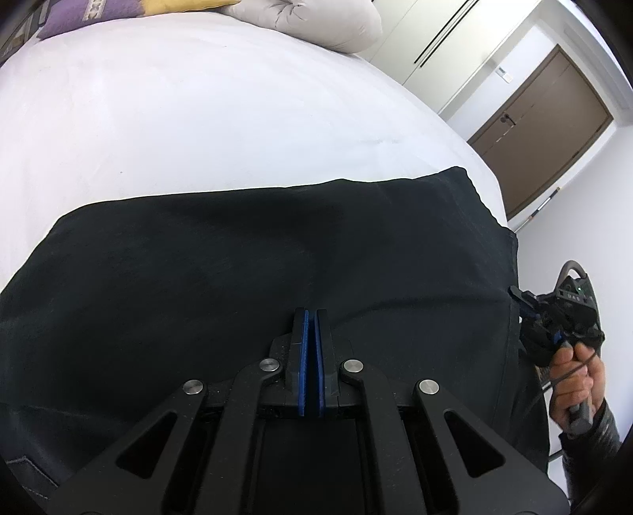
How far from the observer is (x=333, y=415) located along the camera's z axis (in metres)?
0.064

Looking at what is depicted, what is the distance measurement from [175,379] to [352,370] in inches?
2.95

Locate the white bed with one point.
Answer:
(198, 111)

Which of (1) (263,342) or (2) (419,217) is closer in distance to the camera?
(1) (263,342)

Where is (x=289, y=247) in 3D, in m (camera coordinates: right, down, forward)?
(-0.012, -0.007, 0.140)

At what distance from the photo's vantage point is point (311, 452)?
90mm

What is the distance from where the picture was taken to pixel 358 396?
67mm

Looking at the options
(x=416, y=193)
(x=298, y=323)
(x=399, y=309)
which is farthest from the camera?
(x=416, y=193)

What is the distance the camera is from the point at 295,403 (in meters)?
0.064

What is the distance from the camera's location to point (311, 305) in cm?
12.8

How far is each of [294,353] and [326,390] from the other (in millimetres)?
21

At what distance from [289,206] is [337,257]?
42mm

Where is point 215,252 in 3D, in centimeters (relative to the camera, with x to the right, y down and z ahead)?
(-4.9, -0.3, 11.9)

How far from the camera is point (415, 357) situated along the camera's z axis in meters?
0.139

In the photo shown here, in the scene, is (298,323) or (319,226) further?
(319,226)

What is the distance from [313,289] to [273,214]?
0.164 feet

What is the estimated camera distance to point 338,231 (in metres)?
0.157

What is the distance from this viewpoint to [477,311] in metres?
0.179
